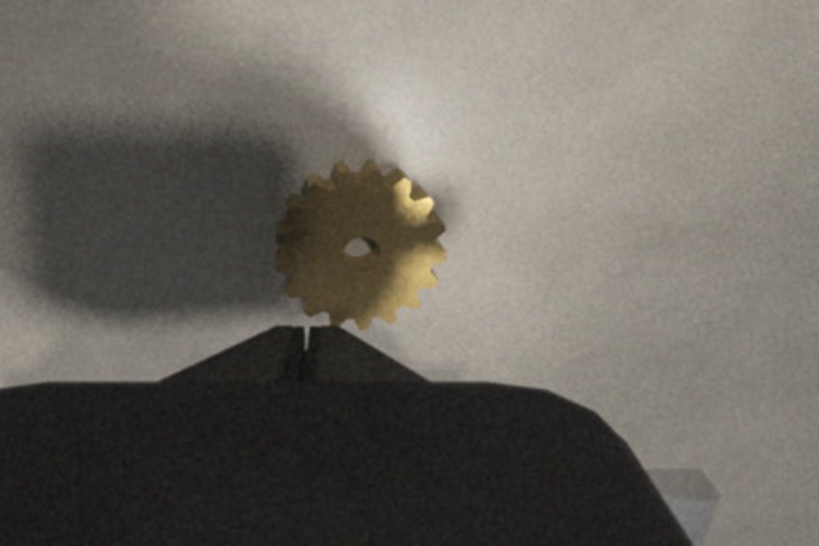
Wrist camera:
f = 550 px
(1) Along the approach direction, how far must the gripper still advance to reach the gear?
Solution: Counting only the direction the gripper points, the gear is ahead of the jaw tips by 3.1 cm.
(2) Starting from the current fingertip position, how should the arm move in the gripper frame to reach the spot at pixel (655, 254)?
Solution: In the tool frame, the spot at pixel (655, 254) is offset from the fingertips by 10.4 cm right, 0.1 cm up and 5.2 cm forward.
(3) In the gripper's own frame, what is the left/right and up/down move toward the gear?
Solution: The alignment correction needed for the gear in the gripper's own frame is 0.9 cm right and 2.0 cm up.
